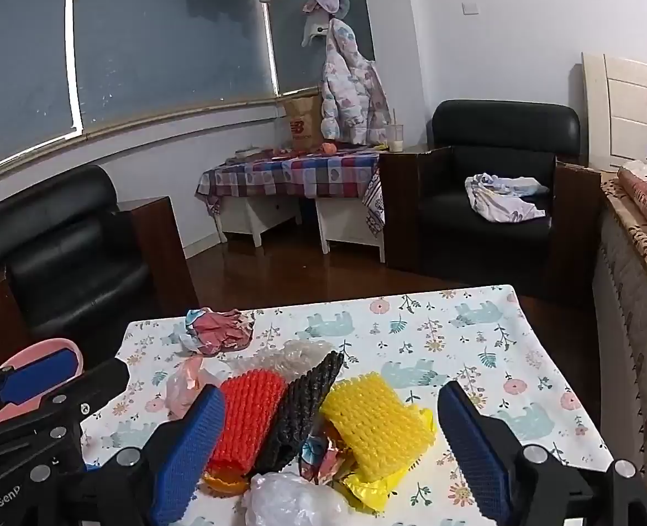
camera to the white plastic bag at column 293, row 518 distance pls
No need to be exact.
Somewhere near 0.14 m.
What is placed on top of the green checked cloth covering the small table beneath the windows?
The checked cloth on that table is not green but mainly red, blue and white, and the items on it include a brown paper bag.
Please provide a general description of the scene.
The photo shows an indoor room in which dark robotic grippers with blue pads extend over a table covered in a floral and animal print. Crumpled wrappers, clear plastic and textured pieces in red, black and yellow are gathered on the table. Behind it are black armchairs, a smaller table with a checked cloth, and a row of windows.
How far do you reckon the surface at column 203, row 155 is from the white plastic bag at column 293, row 518? No need to be exact.
My estimate is 2.29 m.
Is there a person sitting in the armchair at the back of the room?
No, the armchair at the back holds only a piece of crumpled fabric and no person.
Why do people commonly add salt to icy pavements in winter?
Salt lowers the freezing point of water, which helps the ice to melt and makes the pavement less slippery.
